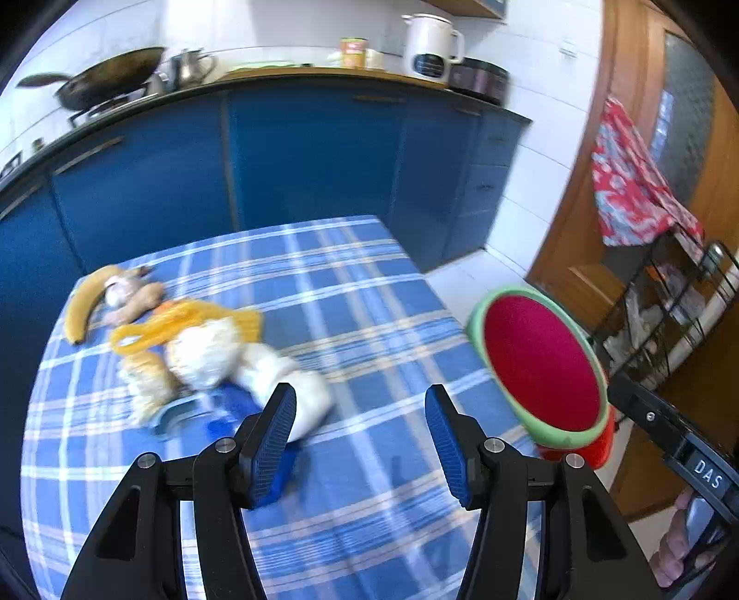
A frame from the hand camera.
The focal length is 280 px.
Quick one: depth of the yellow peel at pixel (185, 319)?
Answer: 18.6 cm
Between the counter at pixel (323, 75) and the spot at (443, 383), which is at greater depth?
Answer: The counter at pixel (323, 75)
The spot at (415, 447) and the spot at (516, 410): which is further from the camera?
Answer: The spot at (516, 410)
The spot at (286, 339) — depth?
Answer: 27.1 cm
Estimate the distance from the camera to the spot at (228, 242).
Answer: 37.9 cm
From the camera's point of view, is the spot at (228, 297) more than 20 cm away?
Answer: Yes
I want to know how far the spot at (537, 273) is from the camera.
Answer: 126.2 cm
